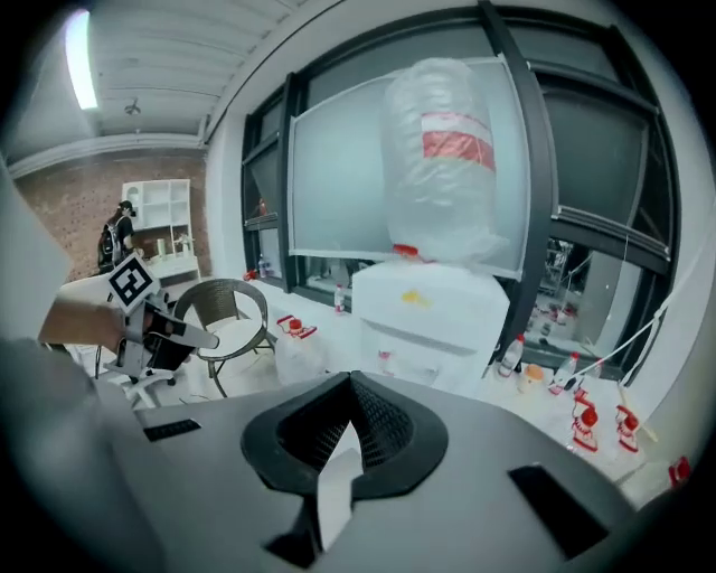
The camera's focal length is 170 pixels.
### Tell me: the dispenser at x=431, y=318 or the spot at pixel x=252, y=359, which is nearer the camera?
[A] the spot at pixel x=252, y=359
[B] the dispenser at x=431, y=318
[B]

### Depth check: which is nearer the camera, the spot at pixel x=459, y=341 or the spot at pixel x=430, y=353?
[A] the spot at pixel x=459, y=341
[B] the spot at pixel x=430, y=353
[A]

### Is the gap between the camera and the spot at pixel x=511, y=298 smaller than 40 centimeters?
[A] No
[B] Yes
[A]

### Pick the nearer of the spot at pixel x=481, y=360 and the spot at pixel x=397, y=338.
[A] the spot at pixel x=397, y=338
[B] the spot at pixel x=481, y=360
[B]

